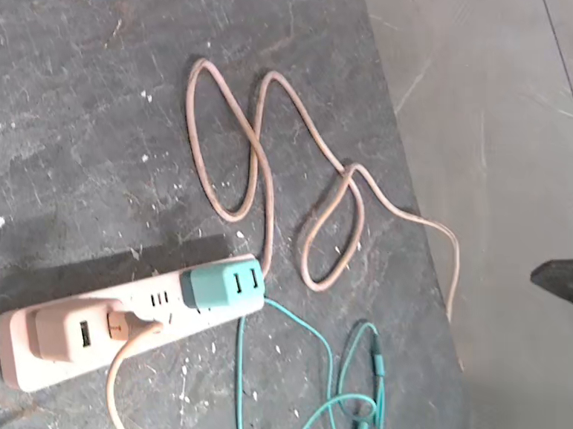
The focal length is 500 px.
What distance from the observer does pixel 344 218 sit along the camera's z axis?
2.053 feet

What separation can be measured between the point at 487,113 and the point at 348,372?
16.14 inches

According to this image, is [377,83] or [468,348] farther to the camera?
[468,348]

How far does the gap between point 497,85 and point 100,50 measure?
0.581m

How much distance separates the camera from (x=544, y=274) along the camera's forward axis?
11.81 inches

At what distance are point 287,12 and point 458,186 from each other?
36.5 cm

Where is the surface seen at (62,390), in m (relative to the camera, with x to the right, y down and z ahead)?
(-0.141, 0.108, 0.300)

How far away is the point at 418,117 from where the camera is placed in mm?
841

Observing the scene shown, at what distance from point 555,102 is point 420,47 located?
175 millimetres

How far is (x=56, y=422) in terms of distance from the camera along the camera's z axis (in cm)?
29.5

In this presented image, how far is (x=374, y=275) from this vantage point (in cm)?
65.5

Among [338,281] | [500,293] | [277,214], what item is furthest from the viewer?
[500,293]

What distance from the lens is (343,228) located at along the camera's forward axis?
622 millimetres

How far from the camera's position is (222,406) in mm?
418

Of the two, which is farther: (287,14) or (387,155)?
(387,155)

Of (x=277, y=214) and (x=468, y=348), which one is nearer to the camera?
(x=277, y=214)

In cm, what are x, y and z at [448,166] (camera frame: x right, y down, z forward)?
(21.3, -6.7, 83.4)

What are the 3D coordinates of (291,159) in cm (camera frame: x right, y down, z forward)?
(0.1, -5.6, 56.3)

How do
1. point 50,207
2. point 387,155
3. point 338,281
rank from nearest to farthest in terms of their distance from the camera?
point 50,207 → point 338,281 → point 387,155

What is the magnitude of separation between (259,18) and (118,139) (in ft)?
0.854

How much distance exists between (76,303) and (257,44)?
37.1cm

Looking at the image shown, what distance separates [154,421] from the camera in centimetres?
35.9

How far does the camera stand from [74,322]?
239 mm
